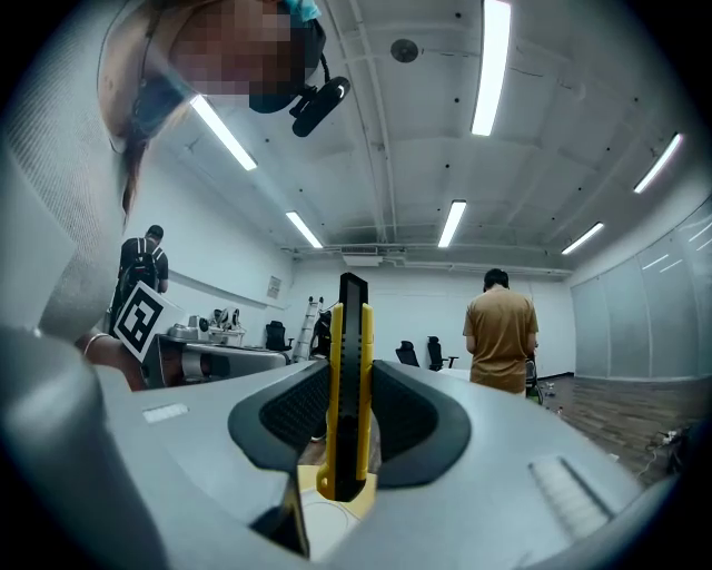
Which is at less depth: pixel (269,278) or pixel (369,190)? Pixel (369,190)
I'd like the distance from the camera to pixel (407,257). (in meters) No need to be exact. 3.5 m
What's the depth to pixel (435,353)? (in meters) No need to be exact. 2.8 m
